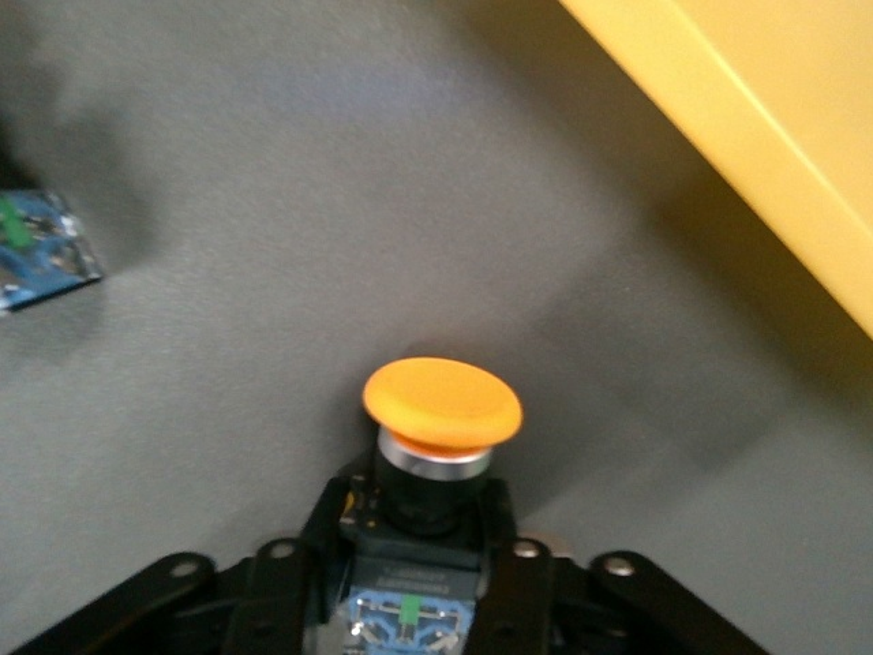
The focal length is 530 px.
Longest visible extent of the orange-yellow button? 3.9 centimeters.
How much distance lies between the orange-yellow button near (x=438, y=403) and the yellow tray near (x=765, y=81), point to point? 11.5 centimeters.
